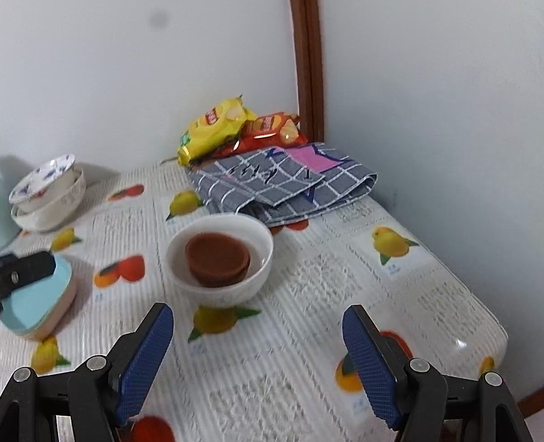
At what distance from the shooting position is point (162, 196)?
0.501 meters

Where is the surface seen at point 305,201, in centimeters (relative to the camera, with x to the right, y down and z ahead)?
(5.0, -3.0, 42.1)

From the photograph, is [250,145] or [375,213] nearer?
[375,213]

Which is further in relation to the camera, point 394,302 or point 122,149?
point 122,149

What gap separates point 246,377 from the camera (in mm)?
237

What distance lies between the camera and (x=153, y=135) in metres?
0.612

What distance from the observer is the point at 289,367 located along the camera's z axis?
244 millimetres

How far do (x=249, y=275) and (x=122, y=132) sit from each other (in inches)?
19.66

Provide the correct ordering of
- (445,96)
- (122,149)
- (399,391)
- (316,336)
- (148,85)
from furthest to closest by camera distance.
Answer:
1. (122,149)
2. (148,85)
3. (445,96)
4. (316,336)
5. (399,391)

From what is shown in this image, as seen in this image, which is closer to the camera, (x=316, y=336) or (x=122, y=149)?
(x=316, y=336)

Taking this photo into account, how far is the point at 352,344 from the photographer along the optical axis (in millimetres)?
99

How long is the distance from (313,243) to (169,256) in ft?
0.625

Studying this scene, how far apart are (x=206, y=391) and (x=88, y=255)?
30.2cm

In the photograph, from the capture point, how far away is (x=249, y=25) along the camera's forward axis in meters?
0.559

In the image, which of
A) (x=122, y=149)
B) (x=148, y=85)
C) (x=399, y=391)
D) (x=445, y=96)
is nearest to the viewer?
(x=399, y=391)

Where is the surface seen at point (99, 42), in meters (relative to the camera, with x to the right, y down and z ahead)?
(-0.371, -0.402, 0.433)

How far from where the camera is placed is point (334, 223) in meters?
0.408

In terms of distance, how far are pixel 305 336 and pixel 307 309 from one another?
0.033 meters

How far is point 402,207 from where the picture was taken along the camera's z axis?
555mm

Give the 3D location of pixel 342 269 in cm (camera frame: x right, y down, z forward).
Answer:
(8.7, 5.9, 33.2)

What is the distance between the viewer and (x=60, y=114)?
47.2 centimetres

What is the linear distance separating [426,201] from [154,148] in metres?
0.619

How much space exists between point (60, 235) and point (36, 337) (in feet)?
0.766
